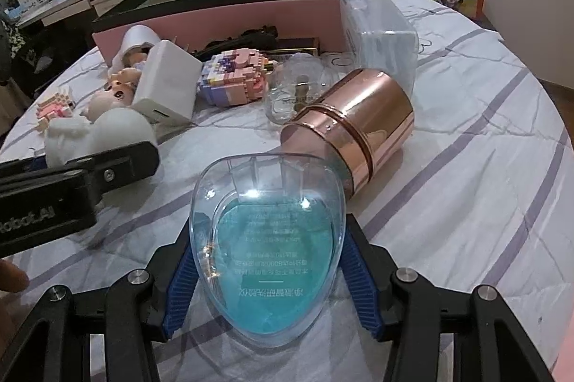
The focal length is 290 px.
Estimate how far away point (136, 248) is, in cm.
12.7
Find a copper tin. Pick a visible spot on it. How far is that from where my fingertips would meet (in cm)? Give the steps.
Where the fingertips would meet: at (272, 228), depth ~ 12.9 cm
Copper tin: at (366, 117), depth ~ 11.9 cm
Ahead = object depth - fingertip depth = 11.9 - 12.9 = -1.0 cm
Right of the fingertips ~ 4.0 cm
Down from the fingertips ~ -5.0 cm
Total distance = sqrt(ahead**2 + right**2 + down**2) = sqrt((-1.0)**2 + 4.0**2 + (-5.0)**2) = 6.5 cm
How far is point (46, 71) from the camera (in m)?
1.410
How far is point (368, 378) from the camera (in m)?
0.075
